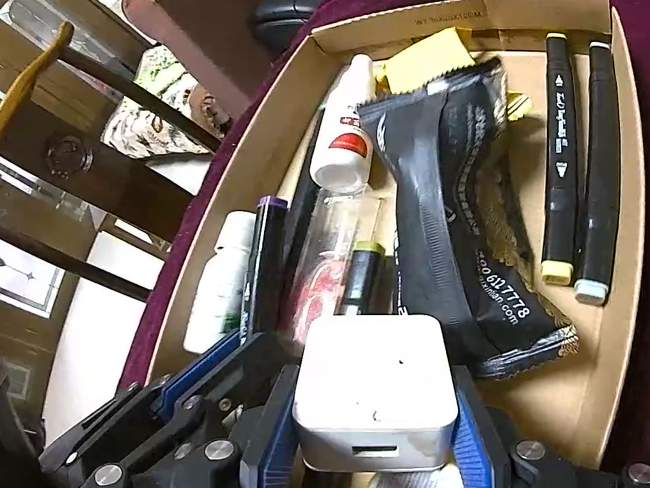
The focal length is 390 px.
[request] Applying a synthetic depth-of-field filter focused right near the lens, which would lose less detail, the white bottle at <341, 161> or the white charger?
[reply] the white charger
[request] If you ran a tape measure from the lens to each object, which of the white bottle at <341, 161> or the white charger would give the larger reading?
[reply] the white bottle
